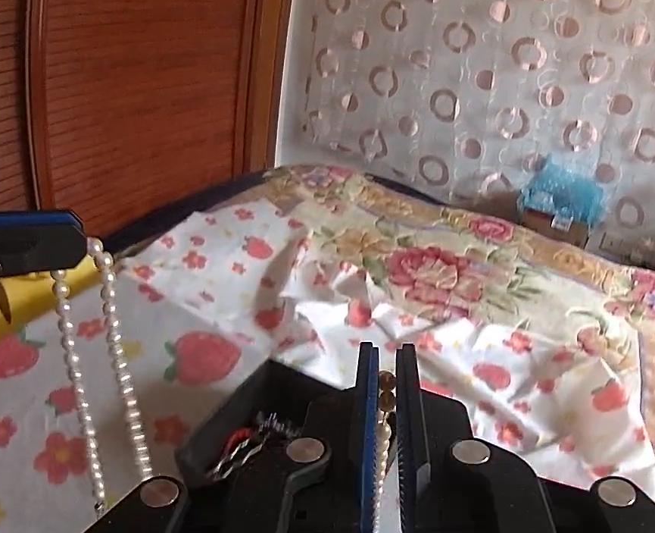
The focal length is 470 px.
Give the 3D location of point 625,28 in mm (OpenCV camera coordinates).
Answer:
(1176, -959, 1415)

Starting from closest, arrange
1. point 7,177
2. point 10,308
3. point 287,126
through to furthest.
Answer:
point 10,308, point 7,177, point 287,126

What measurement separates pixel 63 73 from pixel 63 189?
0.255 m

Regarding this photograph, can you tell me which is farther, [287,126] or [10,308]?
[287,126]

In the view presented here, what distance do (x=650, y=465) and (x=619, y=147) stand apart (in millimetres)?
1583

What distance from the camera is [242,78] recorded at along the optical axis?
1323 mm

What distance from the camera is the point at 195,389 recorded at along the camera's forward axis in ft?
1.383

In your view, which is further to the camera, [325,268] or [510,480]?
[325,268]

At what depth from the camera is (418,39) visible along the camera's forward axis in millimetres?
1890

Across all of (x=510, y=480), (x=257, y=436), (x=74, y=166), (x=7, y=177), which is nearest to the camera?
(x=510, y=480)

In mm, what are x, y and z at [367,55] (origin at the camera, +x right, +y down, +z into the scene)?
(171, -991, 2043)

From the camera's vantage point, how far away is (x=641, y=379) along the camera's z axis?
82.9 centimetres

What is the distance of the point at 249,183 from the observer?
54.60 inches

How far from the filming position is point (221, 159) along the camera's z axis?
139.5 centimetres

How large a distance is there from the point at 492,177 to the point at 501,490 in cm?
209.9

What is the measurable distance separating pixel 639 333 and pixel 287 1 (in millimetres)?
2105

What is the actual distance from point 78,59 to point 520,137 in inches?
68.11

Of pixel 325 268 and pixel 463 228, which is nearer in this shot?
pixel 325 268

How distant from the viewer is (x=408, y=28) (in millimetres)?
1888

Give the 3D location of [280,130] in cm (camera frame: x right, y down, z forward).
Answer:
(-26.4, -73.0, 244.7)

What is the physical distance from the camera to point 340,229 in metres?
1.300

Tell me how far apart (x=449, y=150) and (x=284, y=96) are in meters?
0.926

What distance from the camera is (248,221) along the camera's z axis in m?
1.186
